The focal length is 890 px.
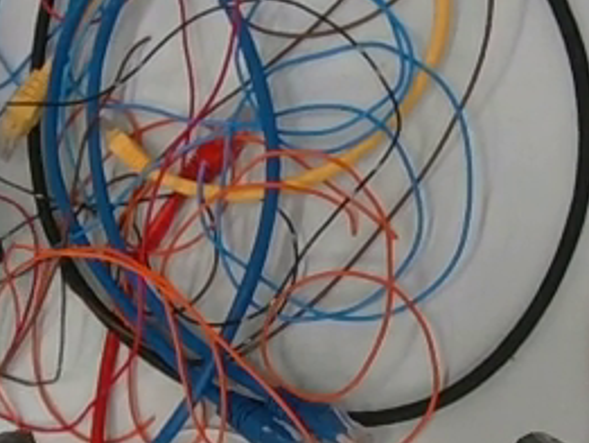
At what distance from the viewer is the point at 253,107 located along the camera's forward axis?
1.216ft

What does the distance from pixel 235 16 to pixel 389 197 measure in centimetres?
9.5

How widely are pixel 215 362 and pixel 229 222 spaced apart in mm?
64

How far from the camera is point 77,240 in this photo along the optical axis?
38.8 centimetres

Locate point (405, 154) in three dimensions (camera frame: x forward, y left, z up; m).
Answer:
(0.339, -0.041, 0.024)

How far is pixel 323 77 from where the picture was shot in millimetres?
373

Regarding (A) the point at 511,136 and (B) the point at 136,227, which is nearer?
(A) the point at 511,136

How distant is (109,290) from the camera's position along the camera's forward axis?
373 millimetres

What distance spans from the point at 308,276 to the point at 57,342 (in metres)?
0.124

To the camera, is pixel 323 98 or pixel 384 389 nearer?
pixel 384 389

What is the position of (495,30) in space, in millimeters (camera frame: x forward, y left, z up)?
(353, -77, 72)

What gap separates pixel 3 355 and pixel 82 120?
4.48 inches

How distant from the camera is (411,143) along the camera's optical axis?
351 millimetres

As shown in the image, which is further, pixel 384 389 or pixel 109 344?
pixel 109 344

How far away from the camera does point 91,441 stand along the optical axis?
36.0 centimetres

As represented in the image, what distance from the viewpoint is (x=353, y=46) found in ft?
1.197

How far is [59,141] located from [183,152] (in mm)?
71

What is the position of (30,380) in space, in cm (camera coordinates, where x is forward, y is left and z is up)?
(39.2, 12.0, -7.2)

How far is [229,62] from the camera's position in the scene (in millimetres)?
393

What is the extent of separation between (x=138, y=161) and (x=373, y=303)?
11.7 centimetres

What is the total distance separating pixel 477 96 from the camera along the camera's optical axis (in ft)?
1.144
